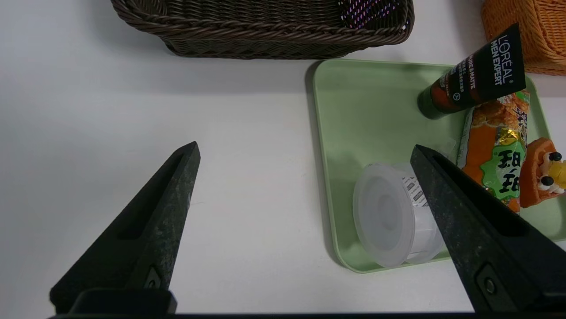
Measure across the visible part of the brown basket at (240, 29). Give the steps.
Real span ≈ 26.9 cm
Opposite edges: (138, 29), (411, 29)
Span in pixels = 411 - 138 = 273 px
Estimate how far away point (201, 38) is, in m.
0.255
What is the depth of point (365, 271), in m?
0.320
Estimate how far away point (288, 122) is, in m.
0.355
